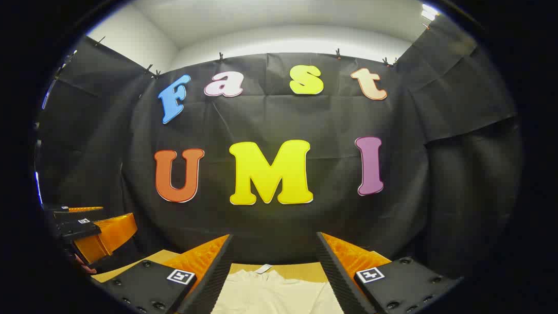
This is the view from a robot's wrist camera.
1. Check which of the spot at pixel (276, 38) and the spot at pixel (334, 227) is farther from the camera.
The spot at pixel (276, 38)
2. What's the camera's distance to the spot at pixel (261, 252)?
Approximately 60.4 centimetres
3. I'd like the distance from the camera to the spot at pixel (146, 232).
Approximately 59.6 centimetres
4. Find the distance between the spot at pixel (295, 187) and the camera.
Approximately 65.9 centimetres
